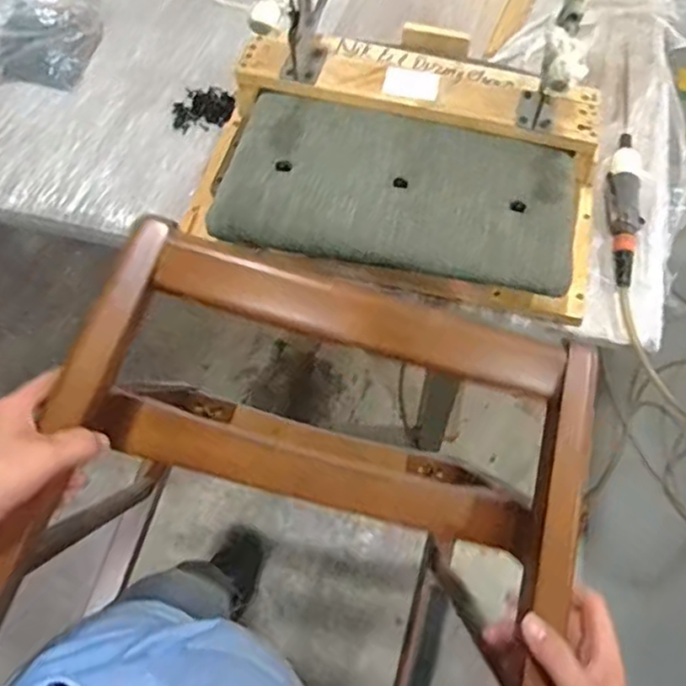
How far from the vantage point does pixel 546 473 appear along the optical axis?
56.6cm

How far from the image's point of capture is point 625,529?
146.9cm

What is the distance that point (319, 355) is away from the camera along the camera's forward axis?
5.303ft

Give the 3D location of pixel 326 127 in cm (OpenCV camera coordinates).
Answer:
(-2.0, -27.8, 81.2)

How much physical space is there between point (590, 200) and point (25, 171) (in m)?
0.78

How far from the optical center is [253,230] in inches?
30.17

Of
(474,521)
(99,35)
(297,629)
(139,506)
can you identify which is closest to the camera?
(474,521)

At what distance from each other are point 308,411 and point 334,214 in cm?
91.2

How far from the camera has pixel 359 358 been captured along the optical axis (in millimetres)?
1603

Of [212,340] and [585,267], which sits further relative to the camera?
[212,340]

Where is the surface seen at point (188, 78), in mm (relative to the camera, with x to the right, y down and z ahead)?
(-232, -405, 975)

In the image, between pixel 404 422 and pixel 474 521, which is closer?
pixel 474 521

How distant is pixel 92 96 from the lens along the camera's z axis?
0.98 metres

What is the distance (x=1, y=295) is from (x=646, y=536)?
1650 mm

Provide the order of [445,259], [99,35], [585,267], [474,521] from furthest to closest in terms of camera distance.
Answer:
1. [99,35]
2. [585,267]
3. [445,259]
4. [474,521]

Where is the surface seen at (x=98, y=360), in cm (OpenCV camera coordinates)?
(-19.0, 0.8, 55.6)

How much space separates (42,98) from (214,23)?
28.3 centimetres

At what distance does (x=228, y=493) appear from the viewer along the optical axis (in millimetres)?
1447

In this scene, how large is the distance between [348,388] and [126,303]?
42.32 inches

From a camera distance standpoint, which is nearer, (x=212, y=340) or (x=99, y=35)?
(x=99, y=35)

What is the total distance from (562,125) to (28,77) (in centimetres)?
78.9

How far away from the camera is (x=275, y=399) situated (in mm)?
1631

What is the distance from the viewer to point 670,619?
55.83 inches
